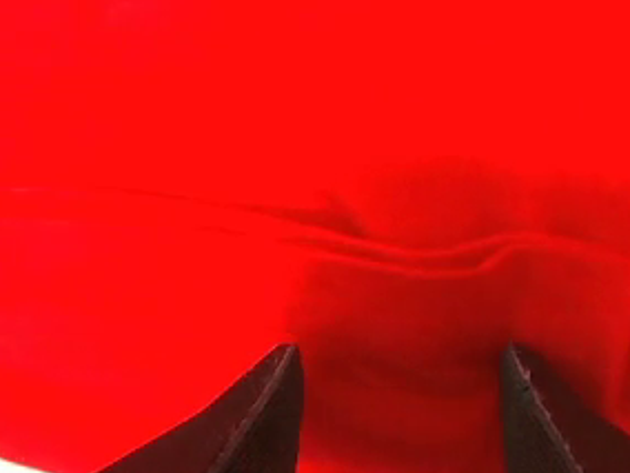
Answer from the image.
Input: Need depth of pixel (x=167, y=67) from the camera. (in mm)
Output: 148
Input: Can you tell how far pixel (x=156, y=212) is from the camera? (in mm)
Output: 160
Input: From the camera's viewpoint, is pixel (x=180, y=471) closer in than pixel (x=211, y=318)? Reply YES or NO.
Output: YES
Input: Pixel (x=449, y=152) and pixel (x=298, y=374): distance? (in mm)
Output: 42
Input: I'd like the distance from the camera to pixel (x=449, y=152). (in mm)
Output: 135
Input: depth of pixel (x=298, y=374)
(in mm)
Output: 139
